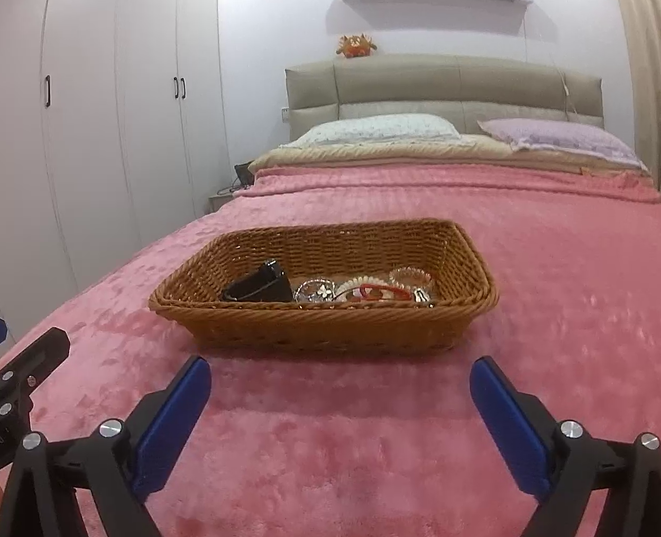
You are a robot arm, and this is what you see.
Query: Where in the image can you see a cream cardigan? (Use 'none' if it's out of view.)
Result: none
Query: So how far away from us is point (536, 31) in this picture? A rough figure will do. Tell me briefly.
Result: Point (536, 31) appears at a camera distance of 129 cm.
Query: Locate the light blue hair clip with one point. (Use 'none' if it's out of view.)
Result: none
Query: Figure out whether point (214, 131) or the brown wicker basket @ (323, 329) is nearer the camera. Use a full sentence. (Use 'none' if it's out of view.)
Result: Depth-wise, of the brown wicker basket @ (323, 329) and point (214, 131), the nearer is the brown wicker basket @ (323, 329).
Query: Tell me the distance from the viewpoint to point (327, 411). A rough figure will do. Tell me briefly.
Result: The distance from the camera to point (327, 411) is 20 cm.
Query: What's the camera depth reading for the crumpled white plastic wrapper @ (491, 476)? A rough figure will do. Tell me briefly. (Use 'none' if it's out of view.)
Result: none
